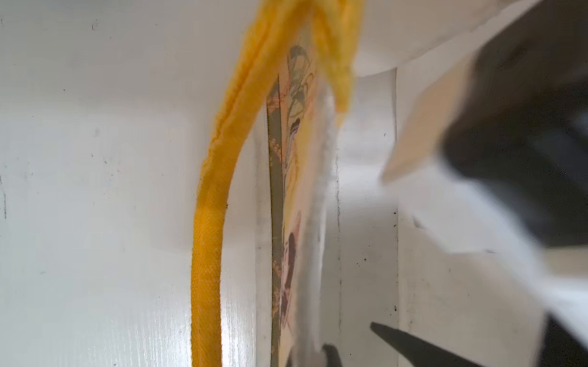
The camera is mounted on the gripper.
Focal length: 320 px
Question: depth from camera for the spot at pixel (10, 209)
Use a full sentence.
Answer: The spot at pixel (10, 209) lies at roughly 231 mm from the camera.

Question: Is the spot at pixel (93, 14) further back in the scene than the spot at pixel (358, 266)?
Answer: No

Question: Depth reading at the spot at pixel (191, 67)? Use a full sentence.
Answer: The distance from the camera to the spot at pixel (191, 67) is 256 mm.

Question: Camera-to-spot at pixel (92, 222) range? Tell me briefly.
Answer: The depth of the spot at pixel (92, 222) is 243 mm.

Question: What's the depth of the spot at pixel (29, 211) in this frame? Use a full sentence.
Answer: Along the camera's viewing axis, the spot at pixel (29, 211) is 233 mm out.

Question: Tell me the distance from the viewpoint to the spot at pixel (173, 314). Use a full sentence.
Answer: Measured from the camera, the spot at pixel (173, 314) is 259 mm away.

